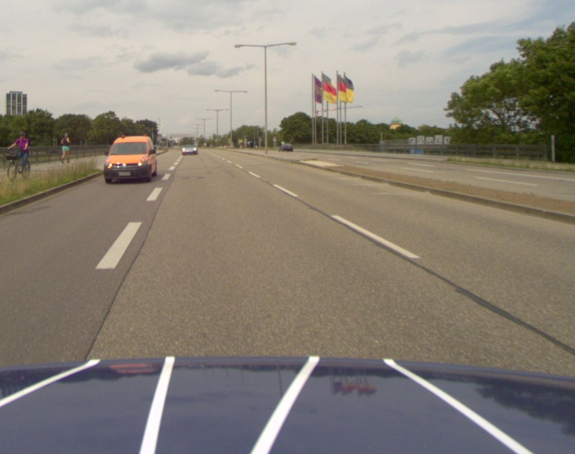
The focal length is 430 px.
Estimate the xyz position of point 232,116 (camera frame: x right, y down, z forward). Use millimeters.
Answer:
(-9854, -18790, 72212)

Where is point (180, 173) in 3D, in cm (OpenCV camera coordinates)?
(-519, -241, 1973)

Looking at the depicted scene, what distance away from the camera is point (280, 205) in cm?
1067

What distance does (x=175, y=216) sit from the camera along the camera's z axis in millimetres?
9166

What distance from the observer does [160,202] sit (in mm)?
11266

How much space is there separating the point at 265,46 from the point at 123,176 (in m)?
28.0

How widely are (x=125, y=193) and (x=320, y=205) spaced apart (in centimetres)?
631

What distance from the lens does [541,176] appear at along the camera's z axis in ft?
77.6

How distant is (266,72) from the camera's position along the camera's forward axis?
38496mm

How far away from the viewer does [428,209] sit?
10.8m

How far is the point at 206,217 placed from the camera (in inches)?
356

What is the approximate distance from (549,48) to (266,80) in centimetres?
1964

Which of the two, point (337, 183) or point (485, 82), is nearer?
point (337, 183)

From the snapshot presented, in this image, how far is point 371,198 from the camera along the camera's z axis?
12181 mm

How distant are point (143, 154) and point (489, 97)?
29.7 metres

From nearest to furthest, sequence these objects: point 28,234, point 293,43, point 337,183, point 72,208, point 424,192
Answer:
point 28,234 < point 72,208 < point 424,192 < point 337,183 < point 293,43

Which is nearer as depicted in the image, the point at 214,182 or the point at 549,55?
the point at 214,182

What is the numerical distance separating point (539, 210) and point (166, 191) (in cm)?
910

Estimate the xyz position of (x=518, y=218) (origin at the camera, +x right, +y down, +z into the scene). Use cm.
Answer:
(412, -29, 972)

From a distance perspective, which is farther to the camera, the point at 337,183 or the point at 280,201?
the point at 337,183

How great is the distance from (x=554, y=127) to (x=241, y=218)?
3051cm

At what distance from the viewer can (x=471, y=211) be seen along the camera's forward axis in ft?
34.4

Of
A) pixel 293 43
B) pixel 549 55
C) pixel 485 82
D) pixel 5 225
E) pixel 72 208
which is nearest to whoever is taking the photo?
pixel 5 225
